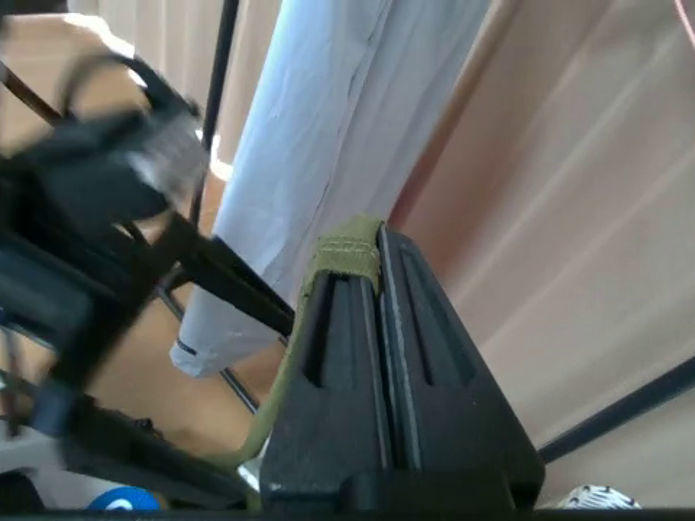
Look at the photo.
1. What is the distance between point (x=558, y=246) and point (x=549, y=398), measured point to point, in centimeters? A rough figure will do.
That's roughly 29 cm.
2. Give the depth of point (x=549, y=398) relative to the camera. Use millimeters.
Estimated at 806 mm.
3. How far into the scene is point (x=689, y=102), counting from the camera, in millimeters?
It's about 506 mm away.
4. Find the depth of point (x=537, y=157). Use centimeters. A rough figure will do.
Approximately 64 cm.
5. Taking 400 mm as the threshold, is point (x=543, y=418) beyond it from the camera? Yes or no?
yes
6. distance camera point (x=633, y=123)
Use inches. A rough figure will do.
Around 22 in.
